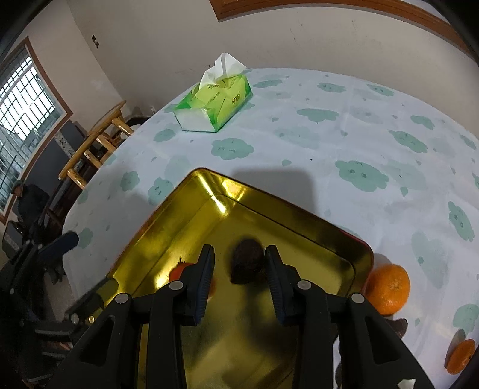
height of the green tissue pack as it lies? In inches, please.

approximately 3.6 inches

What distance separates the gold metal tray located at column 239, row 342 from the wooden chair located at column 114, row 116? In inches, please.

approximately 36.5 inches

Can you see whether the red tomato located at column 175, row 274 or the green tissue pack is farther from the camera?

the green tissue pack

